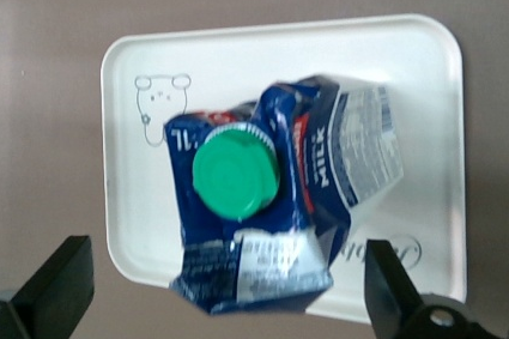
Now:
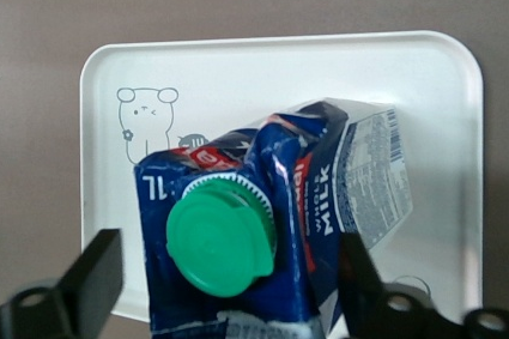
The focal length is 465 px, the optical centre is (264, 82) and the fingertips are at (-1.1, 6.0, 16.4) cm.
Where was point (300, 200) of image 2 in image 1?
[299, 154]
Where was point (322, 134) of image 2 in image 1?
[316, 98]
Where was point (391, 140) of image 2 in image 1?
[381, 113]
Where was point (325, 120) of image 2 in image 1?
[318, 86]
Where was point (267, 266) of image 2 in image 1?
[272, 190]
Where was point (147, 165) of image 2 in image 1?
[174, 124]
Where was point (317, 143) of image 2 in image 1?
[312, 105]
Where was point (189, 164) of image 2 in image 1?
[208, 122]
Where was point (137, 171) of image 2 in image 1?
[166, 128]
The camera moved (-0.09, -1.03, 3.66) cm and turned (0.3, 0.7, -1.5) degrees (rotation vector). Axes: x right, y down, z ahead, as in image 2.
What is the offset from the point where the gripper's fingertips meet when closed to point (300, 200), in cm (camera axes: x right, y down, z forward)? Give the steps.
In image 1: (299, 154)
Lens distortion: small
Without the rotation = (299, 154) rotated by (-0.3, -0.7, 1.5) degrees = (291, 157)
Parallax in y = 157 - 200 = -43 px
Pixels from centre = 157 - 82 = 75 px
Depth = (focal length · move down - pixels from centre · move ahead) / parallax = (465 · (-1.03) - 75 · 3.66) / (-43) = (-478.95 - 274.5) / (-43) = -753.45 / (-43) = 17.5 cm
Right of the camera = (x - centre x) · depth / focal length = (300 - 264) · 17.5 / 465 = 1.4 cm
Down from the camera = (y - centre y) · depth / focal length = (200 - 82) · 17.5 / 465 = 4.4 cm
From the fingertips = (right, down, depth) - fingertips = (1.4, 4.4, 17.5) - (-1.1, 6.0, 16.4) = (2.5, -1.6, 1.1) cm
Would closing now pinch that exact spot? maybe
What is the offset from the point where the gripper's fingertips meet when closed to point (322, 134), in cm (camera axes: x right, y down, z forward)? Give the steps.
In image 1: (316, 98)
Lens distortion: small
Without the rotation = (316, 98) rotated by (-0.3, -0.7, 1.5) degrees = (310, 102)
Parallax in y = 102 - 134 = -32 px
Pixels from centre = 102 - 82 = 20 px
Depth = (focal length · move down - pixels from centre · move ahead) / parallax = (465 · (-1.03) - 20 · 3.66) / (-32) = (-478.95 - 73.2) / (-32) = -552.15 / (-32) = 17.3 cm
Right of the camera = (x - centre x) · depth / focal length = (322 - 264) · 17.3 / 465 = 2.2 cm
Down from the camera = (y - centre y) · depth / focal length = (134 - 82) · 17.3 / 465 = 1.9 cm
From the fingertips = (right, down, depth) - fingertips = (2.2, 1.9, 17.3) - (-1.1, 6.0, 16.4) = (3.3, -4.1, 0.9) cm
Would closing now pinch that exact spot? no
